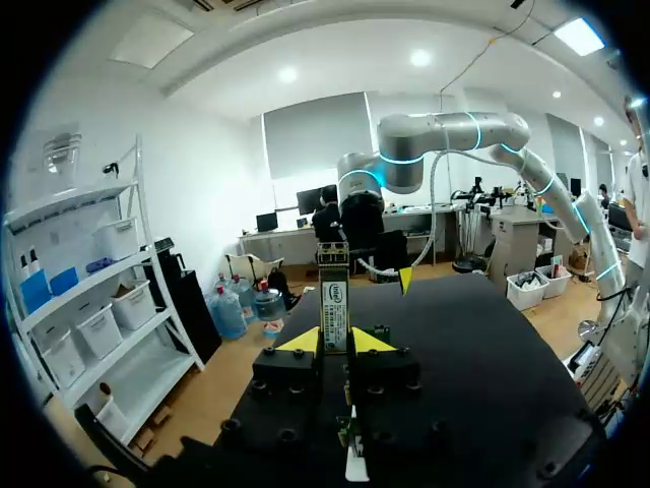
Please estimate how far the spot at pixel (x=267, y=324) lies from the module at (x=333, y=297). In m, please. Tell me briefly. Approximately 1.77 meters.
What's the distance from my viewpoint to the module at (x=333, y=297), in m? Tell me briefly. 0.10 meters, roughly.
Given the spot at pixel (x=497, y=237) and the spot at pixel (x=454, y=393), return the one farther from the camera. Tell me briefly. The spot at pixel (x=497, y=237), by depth.
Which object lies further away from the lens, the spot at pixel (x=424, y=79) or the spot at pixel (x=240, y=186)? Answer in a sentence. It would be the spot at pixel (x=240, y=186).
